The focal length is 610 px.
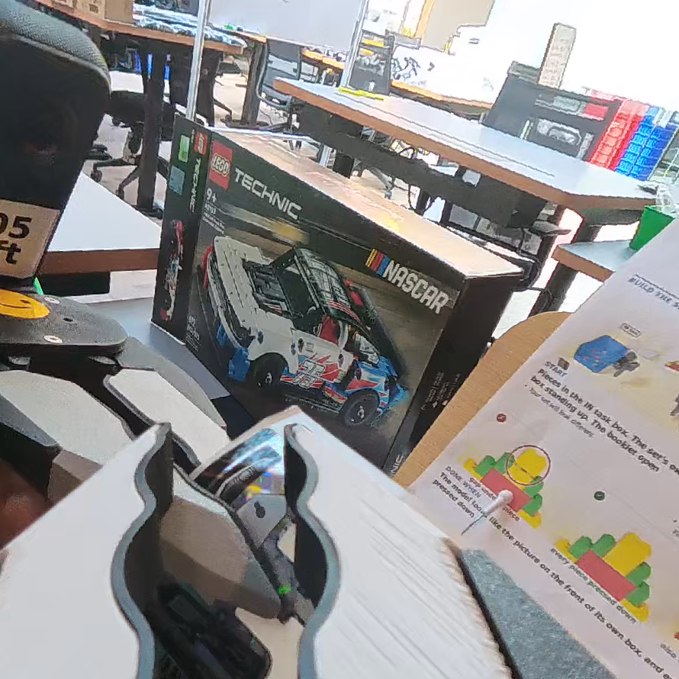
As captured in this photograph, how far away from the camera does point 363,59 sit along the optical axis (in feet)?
17.519

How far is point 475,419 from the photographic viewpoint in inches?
19.49

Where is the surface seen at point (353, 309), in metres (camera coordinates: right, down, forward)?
(0.007, -0.020, 0.599)

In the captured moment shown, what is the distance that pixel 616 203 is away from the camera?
6.167 ft

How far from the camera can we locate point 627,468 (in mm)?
446

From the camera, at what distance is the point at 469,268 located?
1.703 feet

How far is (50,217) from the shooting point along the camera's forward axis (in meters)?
0.214

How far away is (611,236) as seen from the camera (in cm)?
373.1

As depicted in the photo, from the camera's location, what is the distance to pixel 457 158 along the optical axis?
1.915 metres

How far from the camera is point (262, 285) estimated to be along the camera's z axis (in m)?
0.701
